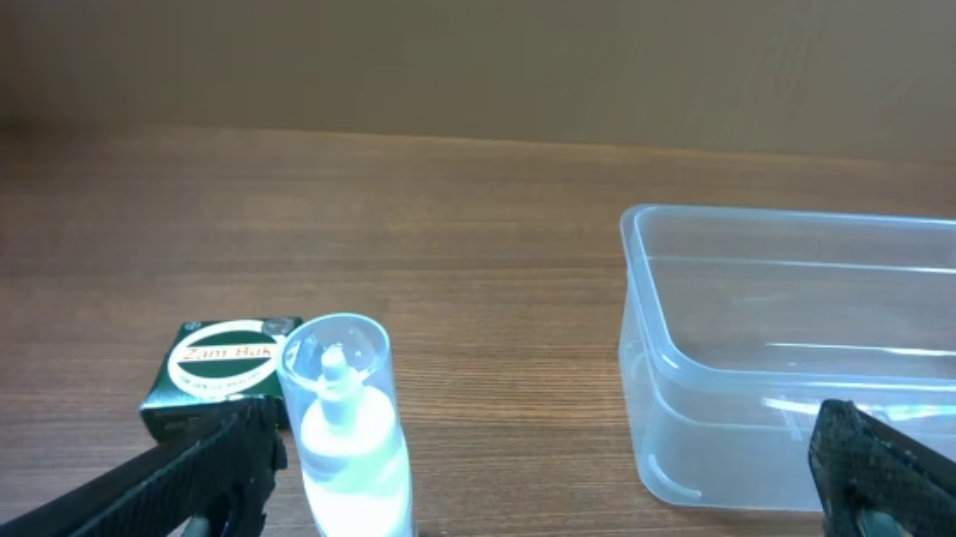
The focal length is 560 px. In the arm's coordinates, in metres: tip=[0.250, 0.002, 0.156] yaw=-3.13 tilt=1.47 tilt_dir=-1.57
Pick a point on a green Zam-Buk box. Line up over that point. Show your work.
Green Zam-Buk box: pixel (218, 368)
Where the gripper would land: below the image
Error right in the image ≈ -0.158 m
Error up in the image ≈ 0.138 m
Image right, in the arm's axes = (cos(yaw), sin(yaw)) = (cos(-3.13), sin(-3.13)) = (-1.000, -0.012)
Image up, in the arm's axes = (-sin(yaw), cos(yaw)) = (0.012, -1.000)
Move = error right * image right + error up * image up = -0.158 * (-1.000, -0.012) + 0.138 * (0.012, -1.000) = (0.160, -0.136) m
New position = tip + move = (0.250, 0.002) + (0.160, -0.136) = (0.410, -0.134) m
Length of the move = sqrt(0.160^2 + (-0.136)^2) = 0.210 m
Lined up before the move (within 0.02 m)? 0.210 >= 0.02, so no
